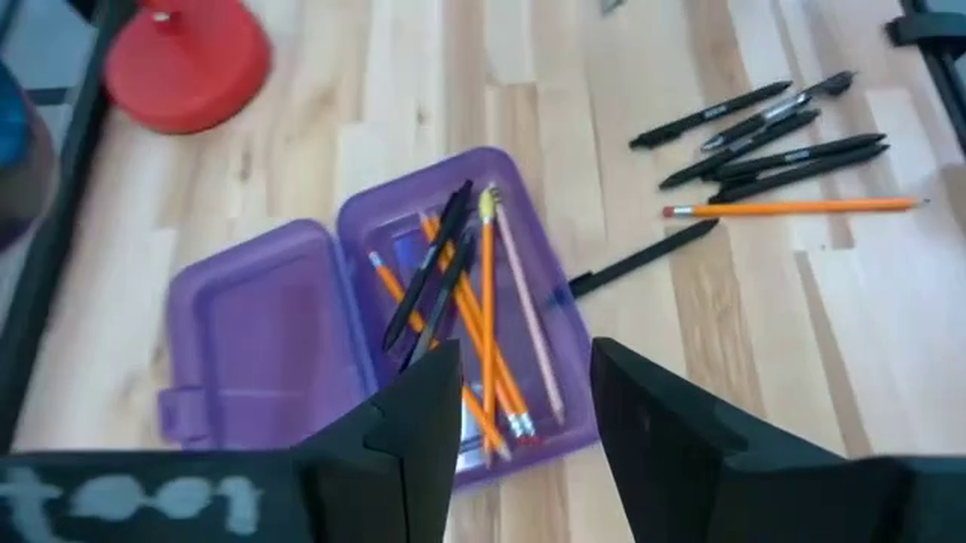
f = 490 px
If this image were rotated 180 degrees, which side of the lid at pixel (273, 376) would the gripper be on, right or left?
left
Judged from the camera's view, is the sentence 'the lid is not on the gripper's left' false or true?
false
